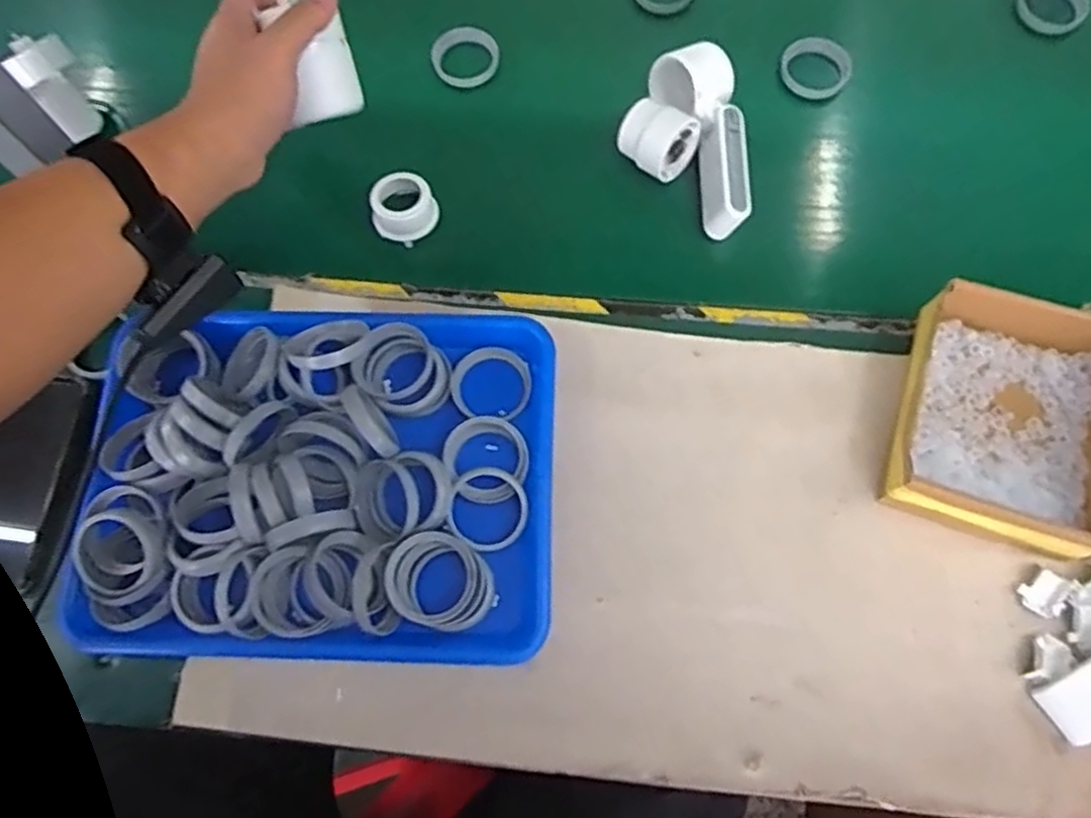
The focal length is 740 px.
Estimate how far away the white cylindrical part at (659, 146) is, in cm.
61.4
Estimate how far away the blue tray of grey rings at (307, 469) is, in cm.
52.4
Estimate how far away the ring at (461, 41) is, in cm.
66.9
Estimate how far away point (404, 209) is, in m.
0.599
